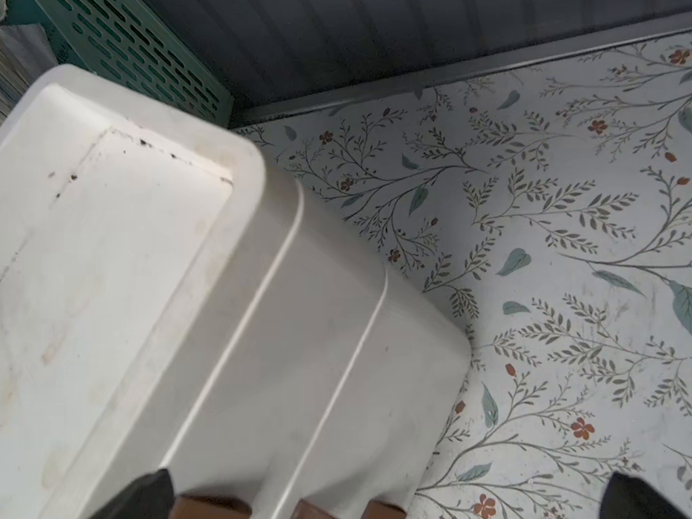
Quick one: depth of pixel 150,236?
266 mm.
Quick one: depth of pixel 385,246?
468 mm.
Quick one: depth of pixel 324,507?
266 mm.
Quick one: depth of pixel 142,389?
174 mm.
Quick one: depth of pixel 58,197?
319 mm.
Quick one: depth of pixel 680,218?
344 mm.
